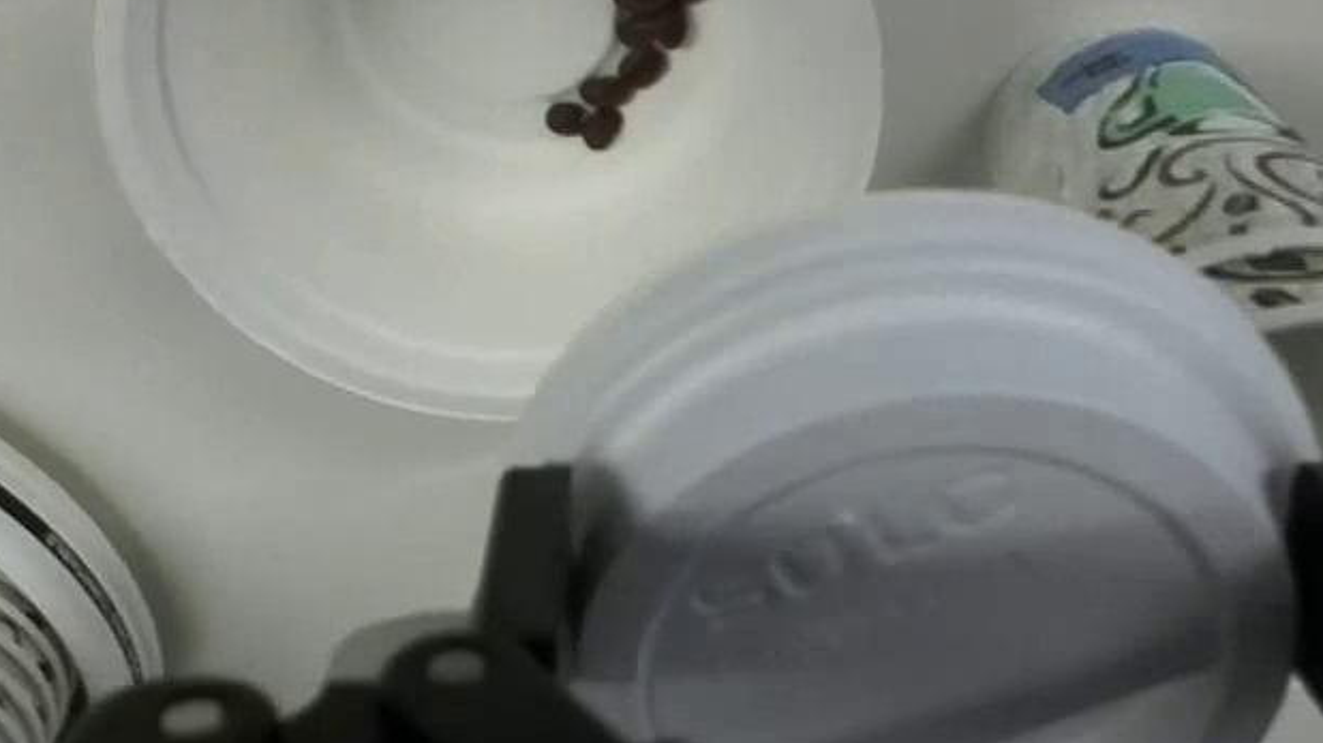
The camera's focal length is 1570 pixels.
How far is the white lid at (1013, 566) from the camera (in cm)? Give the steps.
True size ≈ 8.1 cm
Opposite edges: (611, 313), (1269, 727)
Size in pixels = √((1269 − 611)² + (727 − 313)²) = 777 px
Depth = focal length × true size ÷ size in pixels = 1570 × 8.1 ÷ 777 = 16.4 cm
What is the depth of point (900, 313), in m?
0.15
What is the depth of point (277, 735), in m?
0.12
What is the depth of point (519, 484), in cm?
15.4
